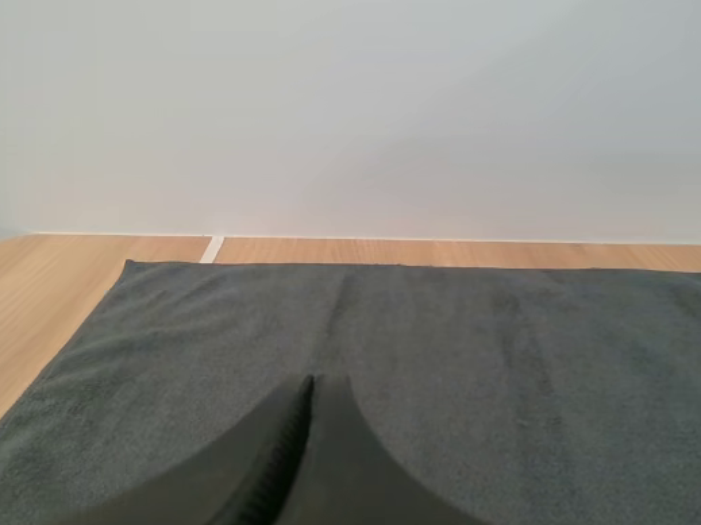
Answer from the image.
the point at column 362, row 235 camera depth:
19.5 in
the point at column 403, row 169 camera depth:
18.1 in
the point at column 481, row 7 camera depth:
15.4 in
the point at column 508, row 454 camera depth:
10.6 in
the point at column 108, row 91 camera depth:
17.3 in
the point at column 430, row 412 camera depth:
11.7 in
